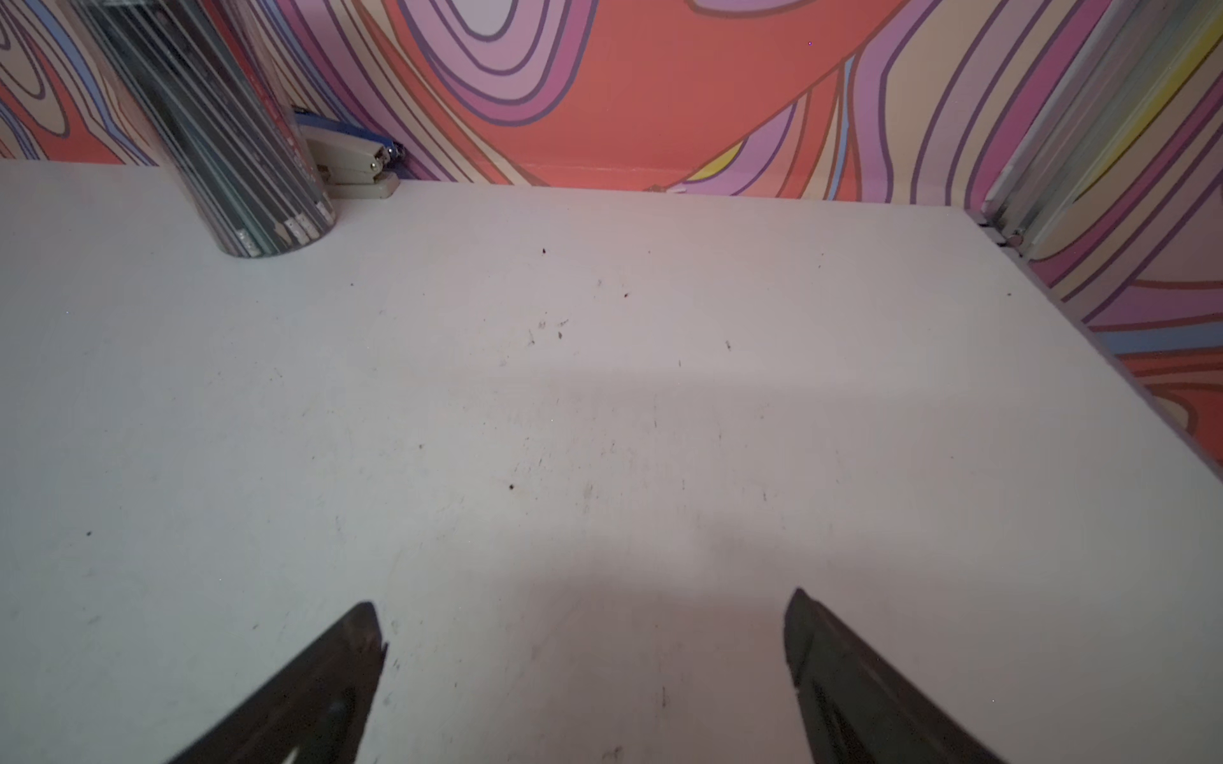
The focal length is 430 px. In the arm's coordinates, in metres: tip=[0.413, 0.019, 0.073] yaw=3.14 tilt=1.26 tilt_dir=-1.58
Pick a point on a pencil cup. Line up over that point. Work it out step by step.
Pencil cup: at (185, 51)
Where the gripper would land: (591, 694)
Offset right in the image ≈ -0.224 m
Offset up in the image ≈ 0.251 m
Image right, in the arm's axes = (cos(yaw), sin(yaw)) = (cos(3.14), sin(3.14)) = (-1.000, 0.002)
Image up, in the arm's axes = (-sin(yaw), cos(yaw)) = (-0.002, -1.000)
Move = offset right × image right + offset up × image up = -0.224 × (-1.000, 0.002) + 0.251 × (-0.002, -1.000) = (0.223, -0.251) m
New position = tip + move = (0.413, 0.019) + (0.223, -0.251) = (0.636, -0.232) m
Length of the move = √(0.223² + (-0.251)²) = 0.336 m
Already lined up (within 0.02 m)? 0.336 ≥ 0.02, so no
